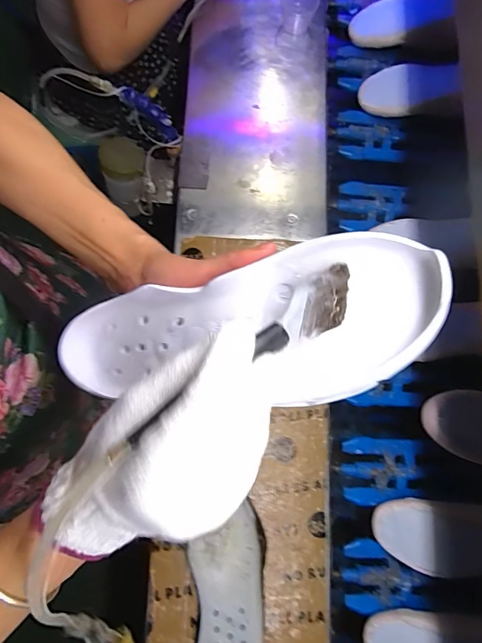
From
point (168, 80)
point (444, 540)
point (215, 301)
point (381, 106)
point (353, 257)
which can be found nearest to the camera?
point (353, 257)

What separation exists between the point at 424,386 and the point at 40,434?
52.7 cm

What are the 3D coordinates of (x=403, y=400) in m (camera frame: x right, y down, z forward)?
(0.247, 0.121, 0.658)

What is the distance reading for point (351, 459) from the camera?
0.634 metres

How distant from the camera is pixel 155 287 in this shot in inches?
11.40

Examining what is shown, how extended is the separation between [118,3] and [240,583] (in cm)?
81.4

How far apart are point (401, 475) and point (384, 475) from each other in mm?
25

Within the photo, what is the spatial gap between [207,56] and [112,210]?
1.824 ft

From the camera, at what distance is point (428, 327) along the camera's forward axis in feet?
0.724

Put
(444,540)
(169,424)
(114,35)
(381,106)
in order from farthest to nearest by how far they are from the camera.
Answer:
(381,106) > (114,35) > (444,540) > (169,424)

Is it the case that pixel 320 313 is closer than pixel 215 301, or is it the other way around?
pixel 320 313

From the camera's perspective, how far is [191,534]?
0.204m

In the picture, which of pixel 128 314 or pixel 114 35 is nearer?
pixel 128 314

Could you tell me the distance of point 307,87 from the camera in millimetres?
741

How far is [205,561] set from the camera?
1.793 ft

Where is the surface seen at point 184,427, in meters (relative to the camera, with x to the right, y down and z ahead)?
(-0.026, 0.048, 0.196)

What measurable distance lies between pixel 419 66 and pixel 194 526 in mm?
811

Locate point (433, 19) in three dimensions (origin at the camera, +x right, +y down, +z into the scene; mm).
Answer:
(338, -529, 758)

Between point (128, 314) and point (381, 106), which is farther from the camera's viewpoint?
point (381, 106)

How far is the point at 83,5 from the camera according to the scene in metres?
0.622

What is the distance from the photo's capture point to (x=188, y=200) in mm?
681

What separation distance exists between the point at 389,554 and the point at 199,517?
514 millimetres

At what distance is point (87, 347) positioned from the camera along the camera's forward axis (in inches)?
12.43
